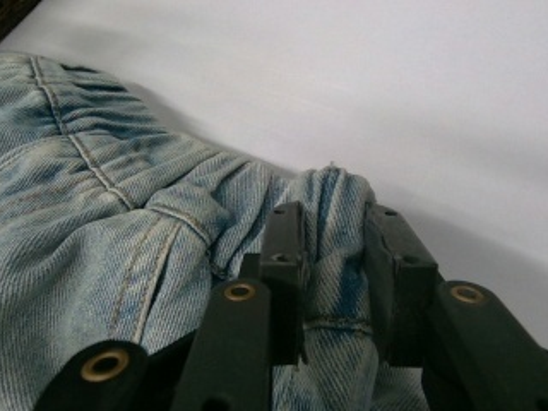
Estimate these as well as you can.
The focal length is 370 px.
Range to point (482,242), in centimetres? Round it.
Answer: 14 centimetres.
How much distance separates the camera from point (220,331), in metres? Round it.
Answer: 0.06 metres.
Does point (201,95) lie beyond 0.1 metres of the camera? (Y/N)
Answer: Y.
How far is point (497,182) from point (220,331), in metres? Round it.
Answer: 0.13 metres.
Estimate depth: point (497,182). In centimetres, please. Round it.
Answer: 14 centimetres.
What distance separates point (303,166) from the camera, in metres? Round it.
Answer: 0.18 metres.
